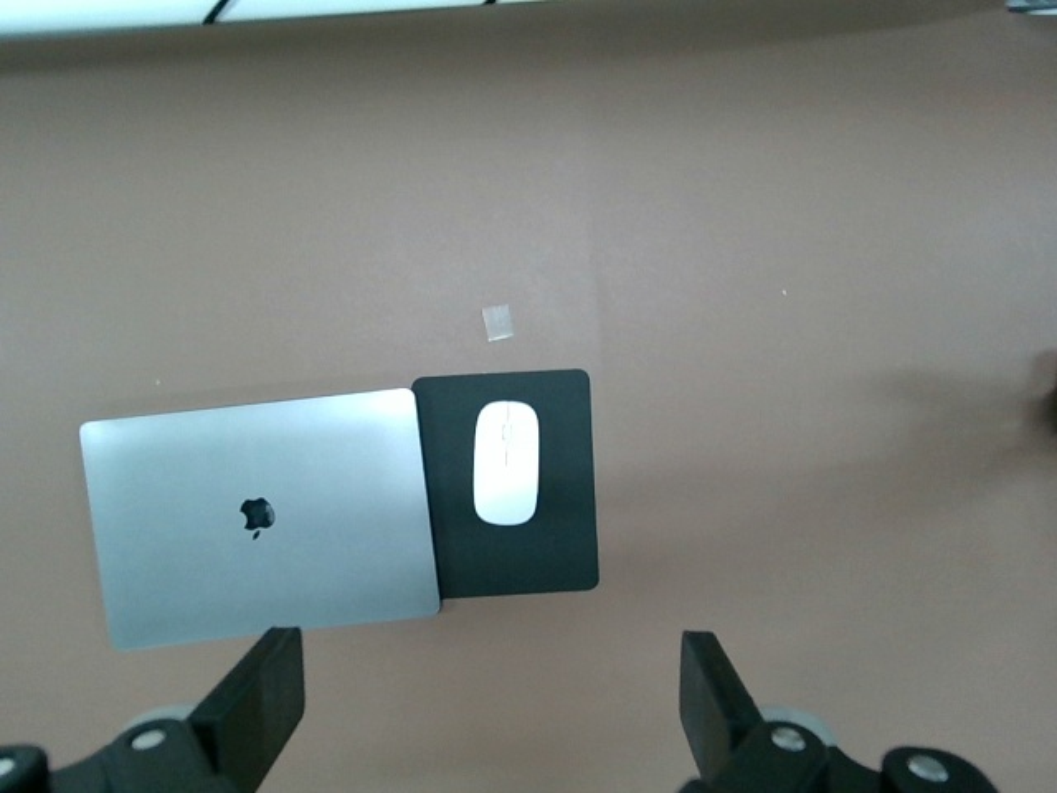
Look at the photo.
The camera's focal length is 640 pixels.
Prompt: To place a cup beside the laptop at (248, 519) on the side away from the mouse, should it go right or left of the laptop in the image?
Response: left

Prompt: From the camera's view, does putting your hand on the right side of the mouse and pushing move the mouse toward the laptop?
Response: yes

